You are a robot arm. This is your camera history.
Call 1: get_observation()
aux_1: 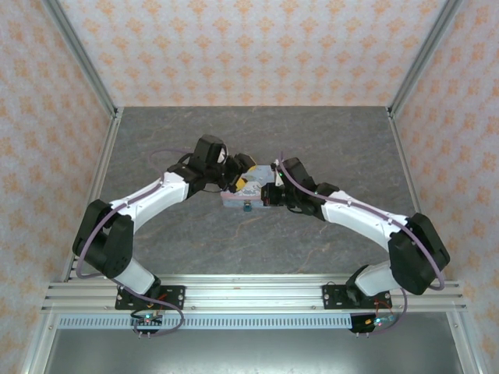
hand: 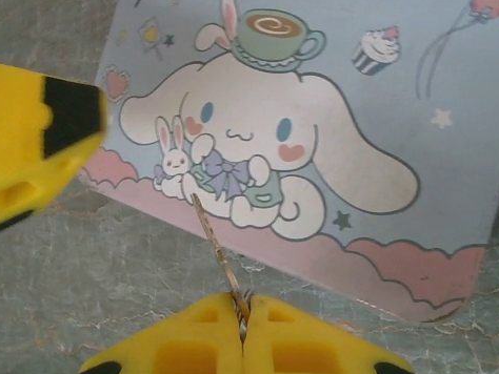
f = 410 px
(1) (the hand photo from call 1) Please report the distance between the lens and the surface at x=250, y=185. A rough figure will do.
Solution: About 15 centimetres
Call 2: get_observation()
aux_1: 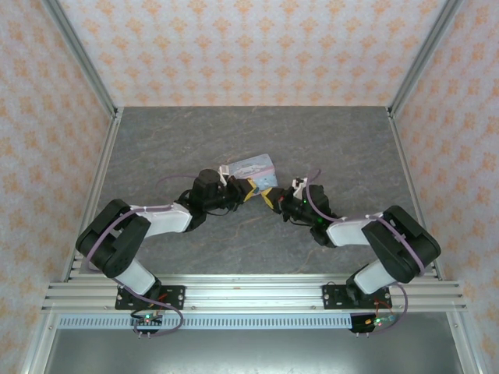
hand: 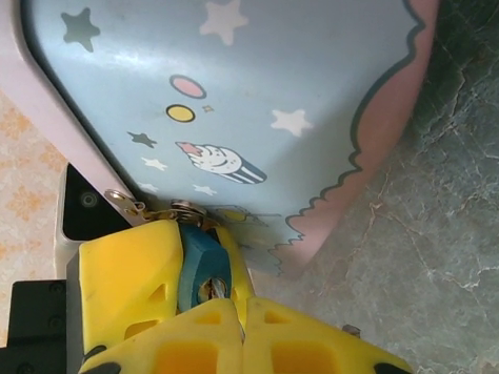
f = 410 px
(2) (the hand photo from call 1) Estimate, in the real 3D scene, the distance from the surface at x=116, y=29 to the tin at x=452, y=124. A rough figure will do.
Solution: About 15 centimetres
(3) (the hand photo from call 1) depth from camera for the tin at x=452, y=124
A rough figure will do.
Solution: About 12 centimetres
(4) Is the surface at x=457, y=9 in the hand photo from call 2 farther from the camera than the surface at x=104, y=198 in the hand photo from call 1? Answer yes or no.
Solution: No
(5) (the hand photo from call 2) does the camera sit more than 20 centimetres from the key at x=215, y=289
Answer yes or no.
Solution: No
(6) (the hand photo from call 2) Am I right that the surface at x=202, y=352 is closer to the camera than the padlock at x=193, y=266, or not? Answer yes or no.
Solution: Yes
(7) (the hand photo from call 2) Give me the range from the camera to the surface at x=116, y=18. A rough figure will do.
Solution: About 6 centimetres
